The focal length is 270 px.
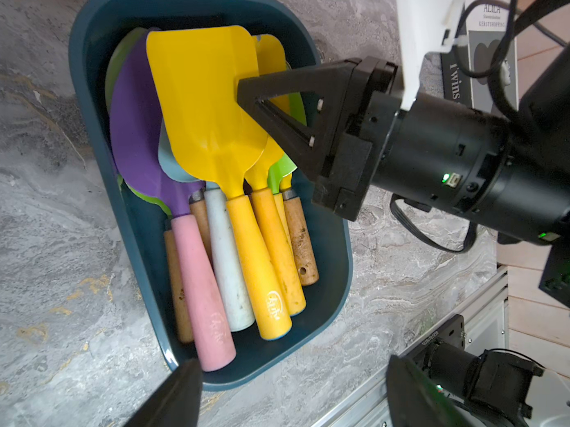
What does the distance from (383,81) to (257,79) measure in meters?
0.073

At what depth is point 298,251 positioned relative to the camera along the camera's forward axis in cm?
25.7

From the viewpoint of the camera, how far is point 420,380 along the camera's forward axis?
77mm

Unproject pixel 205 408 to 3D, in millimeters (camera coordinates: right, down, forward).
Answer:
(-72, 167, 253)

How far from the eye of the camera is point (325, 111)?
0.152 meters

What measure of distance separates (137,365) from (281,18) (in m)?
0.270

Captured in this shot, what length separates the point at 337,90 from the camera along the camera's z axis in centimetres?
14.4

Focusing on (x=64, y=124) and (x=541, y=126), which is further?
(x=64, y=124)

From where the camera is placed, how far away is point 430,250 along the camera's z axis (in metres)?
0.431

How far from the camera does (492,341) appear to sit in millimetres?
574

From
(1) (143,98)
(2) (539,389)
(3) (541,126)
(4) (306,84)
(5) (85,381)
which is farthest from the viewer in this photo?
(2) (539,389)

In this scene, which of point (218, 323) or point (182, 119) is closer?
point (182, 119)

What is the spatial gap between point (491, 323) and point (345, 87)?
650 millimetres

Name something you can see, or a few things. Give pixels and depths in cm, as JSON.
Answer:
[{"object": "yellow shovel", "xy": [202, 98], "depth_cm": 17.0}, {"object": "storage box", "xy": [339, 255], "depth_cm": 25.3}]

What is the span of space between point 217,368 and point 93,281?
0.107 m

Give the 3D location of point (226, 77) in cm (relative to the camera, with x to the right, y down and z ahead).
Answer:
(-3.6, -7.9, 17.4)

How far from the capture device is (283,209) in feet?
0.795

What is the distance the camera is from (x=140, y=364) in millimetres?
222
